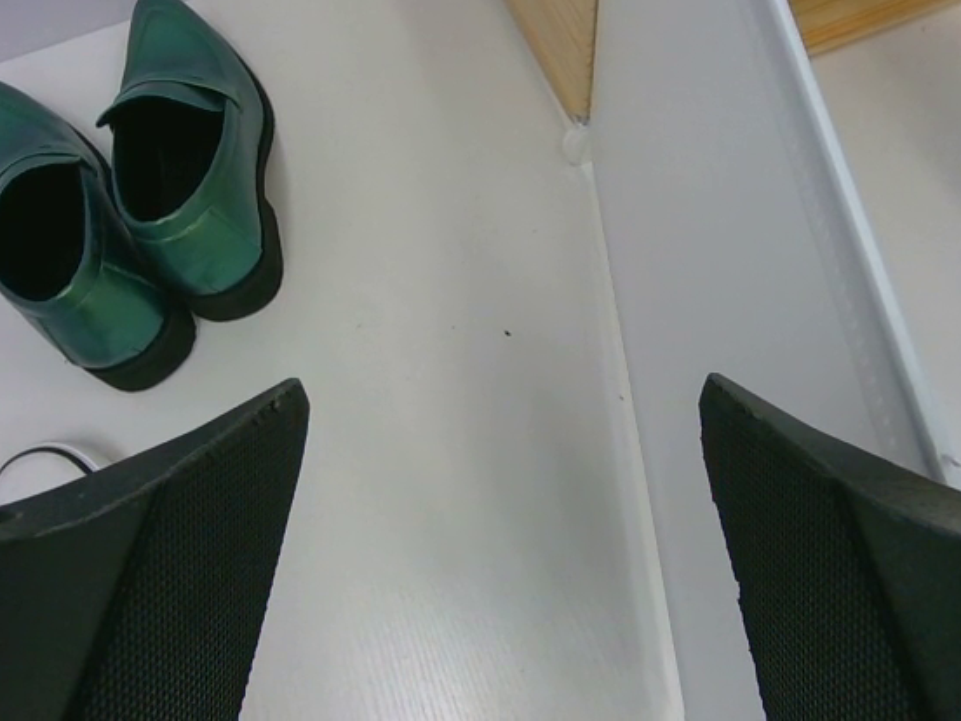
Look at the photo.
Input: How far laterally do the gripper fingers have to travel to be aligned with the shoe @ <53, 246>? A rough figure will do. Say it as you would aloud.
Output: left by two hundred ninety-eight millimetres
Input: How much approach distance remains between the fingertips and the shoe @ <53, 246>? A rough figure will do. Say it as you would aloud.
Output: two hundred thirty-five millimetres
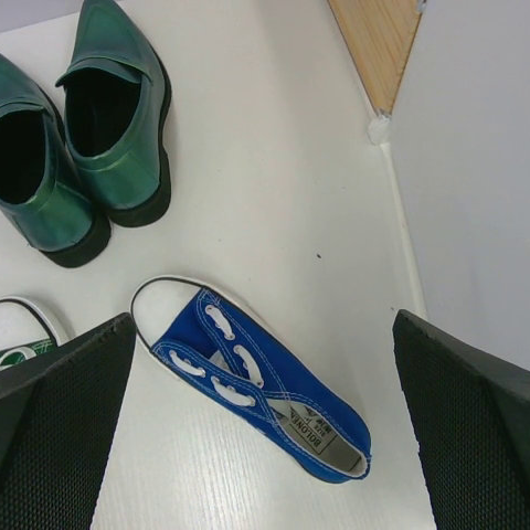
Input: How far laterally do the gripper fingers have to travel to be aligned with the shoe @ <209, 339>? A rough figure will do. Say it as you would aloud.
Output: left by forty-eight millimetres
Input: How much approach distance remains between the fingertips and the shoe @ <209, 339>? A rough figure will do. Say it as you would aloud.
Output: one hundred eleven millimetres
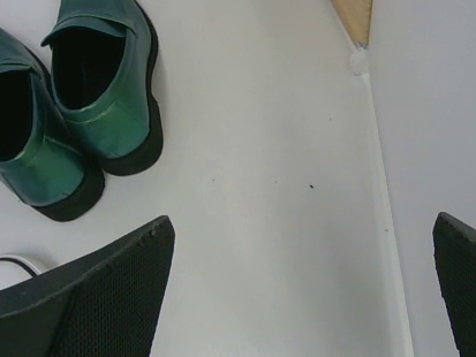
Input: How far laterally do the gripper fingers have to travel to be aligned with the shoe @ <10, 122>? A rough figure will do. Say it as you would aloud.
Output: left by two hundred ninety-two millimetres
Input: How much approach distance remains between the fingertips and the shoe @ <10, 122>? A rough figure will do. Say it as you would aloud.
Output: two hundred thirty-nine millimetres
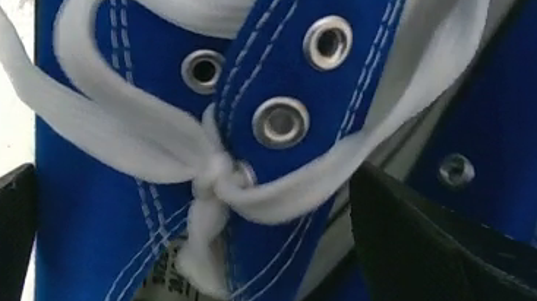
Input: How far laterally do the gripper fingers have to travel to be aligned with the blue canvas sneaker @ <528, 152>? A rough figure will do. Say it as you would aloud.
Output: right by sixty-nine millimetres
